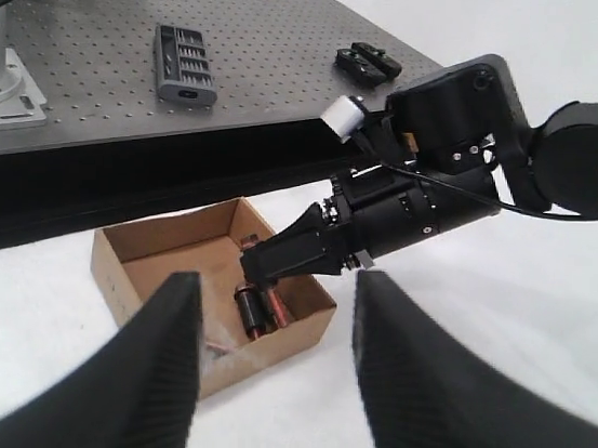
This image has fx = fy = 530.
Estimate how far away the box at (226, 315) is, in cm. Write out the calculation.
Real span ≈ 15.6 cm
Opposite edges: (179, 216), (254, 374)
Span in pixels = sqrt((254 - 179)^2 + (374 - 216)^2) = 175 px
Distance from the camera = focal length * real span / span in pixels = 530 * 15.6 / 175 = 47.2 cm
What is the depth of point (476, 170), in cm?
36.4
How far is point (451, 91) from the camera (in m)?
0.352
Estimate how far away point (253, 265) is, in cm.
39.5
